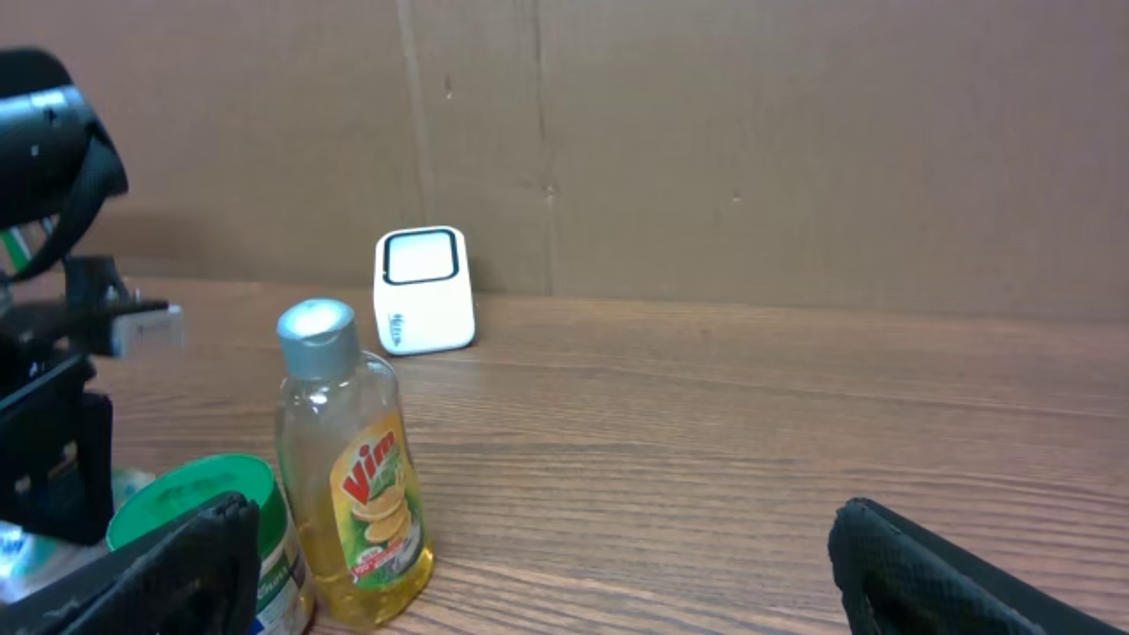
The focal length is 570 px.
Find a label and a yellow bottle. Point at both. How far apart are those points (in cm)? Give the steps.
Label: pixel (378, 510), depth ≈ 26.4 cm
Yellow bottle: pixel (350, 482), depth ≈ 25.0 cm
Offset in the image plane ≈ 1.9 cm
Depth offset = 26.4 − 25.0 = 1.4 cm
Straight-line distance = √(offset in the image plane² + depth offset²) = √(1.9² + 1.4²) = 2.4 cm
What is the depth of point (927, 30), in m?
0.471
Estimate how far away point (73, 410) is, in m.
0.259
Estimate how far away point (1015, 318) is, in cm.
55.2
